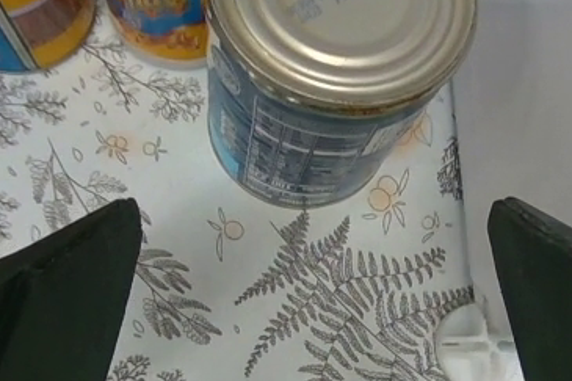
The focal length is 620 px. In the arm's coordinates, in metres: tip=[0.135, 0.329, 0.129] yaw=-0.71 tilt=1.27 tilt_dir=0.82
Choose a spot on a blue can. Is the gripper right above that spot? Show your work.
Blue can: pixel (337, 36)
Going straight down, the gripper lands at: (283, 289)
Offset right in the image ≈ 0.006 m
Offset up in the image ≈ 0.056 m
Image right, in the arm's axes = (cos(yaw), sin(yaw)) = (cos(-0.71), sin(-0.71)) = (0.758, -0.652)
Image up, in the arm's axes = (-sin(yaw), cos(yaw)) = (0.652, 0.758)
Move = offset right · image right + offset up · image up = 0.006 · (0.758, -0.652) + 0.056 · (0.652, 0.758) = (0.041, 0.039) m
Target = tip + move = (0.135, 0.329) + (0.041, 0.039) = (0.176, 0.368) m
Distance to move = √(0.041² + 0.039²) = 0.057 m
Lined up (within 0.02 m)? 0.057 ≥ 0.02, so no
